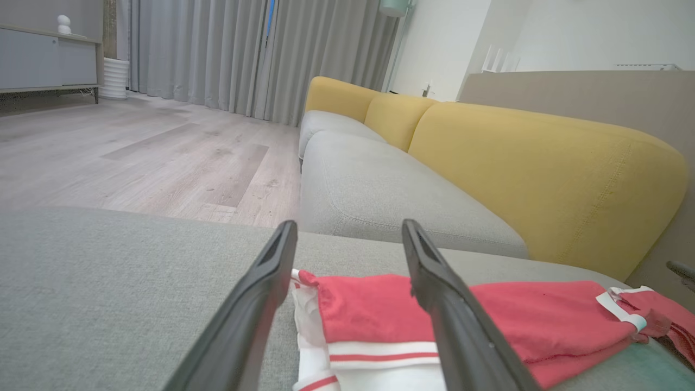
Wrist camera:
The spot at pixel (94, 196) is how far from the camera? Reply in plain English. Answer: Roughly 94.2 cm from the viewpoint.
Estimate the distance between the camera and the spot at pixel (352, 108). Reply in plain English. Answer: Estimated at 261.2 cm.
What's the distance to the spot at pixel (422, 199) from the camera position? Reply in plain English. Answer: That's 69.0 cm.
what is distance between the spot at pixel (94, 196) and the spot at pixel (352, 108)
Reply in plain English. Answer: Roughly 214.9 cm in a straight line.
